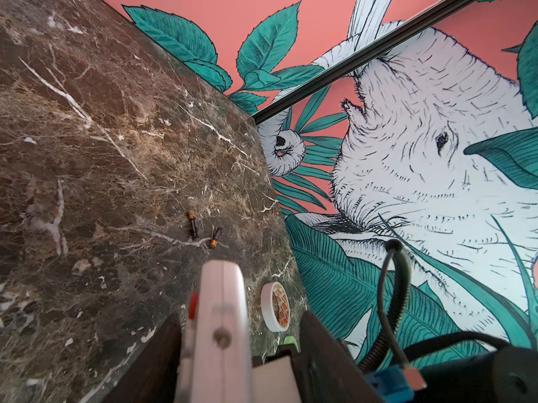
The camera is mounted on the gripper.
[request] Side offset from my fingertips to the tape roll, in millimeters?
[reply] right by 84 mm
